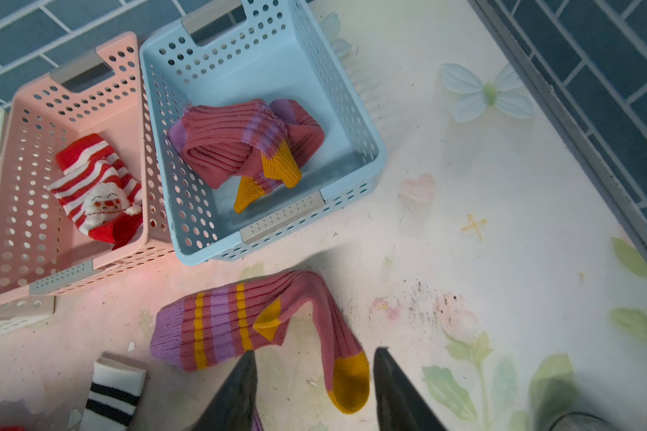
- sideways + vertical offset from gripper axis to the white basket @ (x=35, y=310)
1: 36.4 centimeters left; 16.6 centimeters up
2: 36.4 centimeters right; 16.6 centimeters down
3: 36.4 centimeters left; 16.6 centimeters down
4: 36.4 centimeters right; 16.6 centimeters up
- 3
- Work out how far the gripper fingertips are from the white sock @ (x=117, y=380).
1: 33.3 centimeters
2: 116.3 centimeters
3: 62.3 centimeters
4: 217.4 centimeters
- 1
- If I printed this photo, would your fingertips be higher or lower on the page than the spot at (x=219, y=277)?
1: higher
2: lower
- 2
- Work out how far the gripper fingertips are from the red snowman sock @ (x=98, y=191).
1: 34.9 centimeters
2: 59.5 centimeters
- 1
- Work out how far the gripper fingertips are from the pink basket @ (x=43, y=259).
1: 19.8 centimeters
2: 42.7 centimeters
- 2
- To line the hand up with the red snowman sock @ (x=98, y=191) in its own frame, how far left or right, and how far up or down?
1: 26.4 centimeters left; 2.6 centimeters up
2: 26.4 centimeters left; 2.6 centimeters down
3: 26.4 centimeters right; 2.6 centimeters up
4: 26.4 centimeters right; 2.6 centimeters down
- 2
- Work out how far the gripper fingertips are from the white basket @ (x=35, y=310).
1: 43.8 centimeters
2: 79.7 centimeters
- 1
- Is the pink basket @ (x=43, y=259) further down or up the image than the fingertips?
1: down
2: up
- 2
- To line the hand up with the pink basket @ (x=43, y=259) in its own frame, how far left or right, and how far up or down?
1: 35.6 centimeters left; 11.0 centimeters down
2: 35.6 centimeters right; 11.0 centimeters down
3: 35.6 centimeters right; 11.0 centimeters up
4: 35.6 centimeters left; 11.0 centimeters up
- 1
